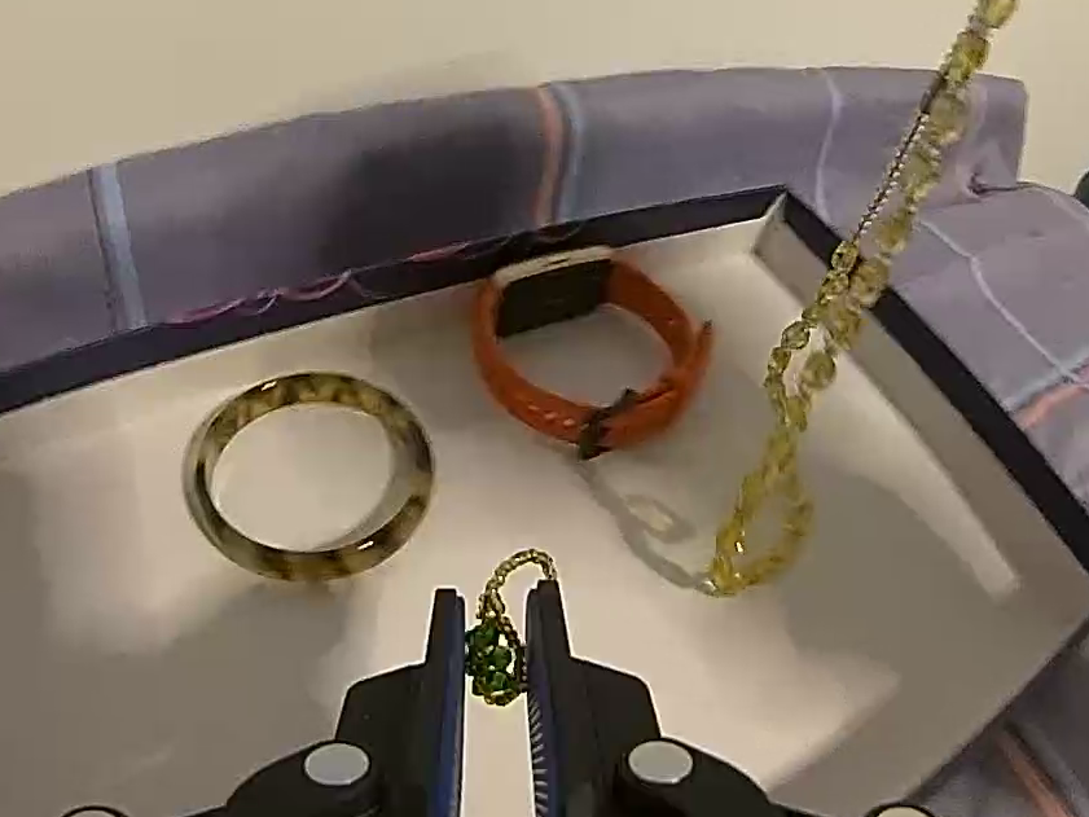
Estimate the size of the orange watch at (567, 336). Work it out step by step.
True size ≈ 6.8 cm
Opposite edges: (486, 281), (680, 413)
Size in pixels = √((680 − 486)² + (413 − 281)²) = 235 px
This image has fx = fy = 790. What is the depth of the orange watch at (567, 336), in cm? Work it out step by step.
Distance from the camera = focal length × true size ÷ size in pixels = 790 × 6.8 ÷ 235 = 22.9 cm
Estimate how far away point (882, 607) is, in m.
0.200
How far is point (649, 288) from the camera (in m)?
0.246
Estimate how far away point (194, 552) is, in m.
0.187
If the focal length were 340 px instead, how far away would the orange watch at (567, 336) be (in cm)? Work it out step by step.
Distance from the camera = focal length × true size ÷ size in pixels = 340 × 6.8 ÷ 235 = 9.8 cm
